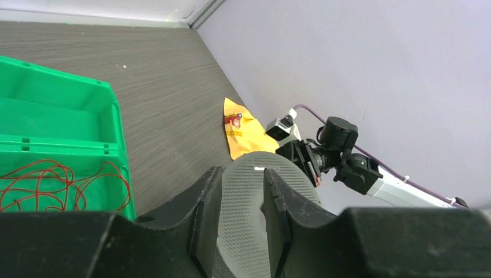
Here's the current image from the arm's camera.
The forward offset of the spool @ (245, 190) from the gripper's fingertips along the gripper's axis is 3.4 in.
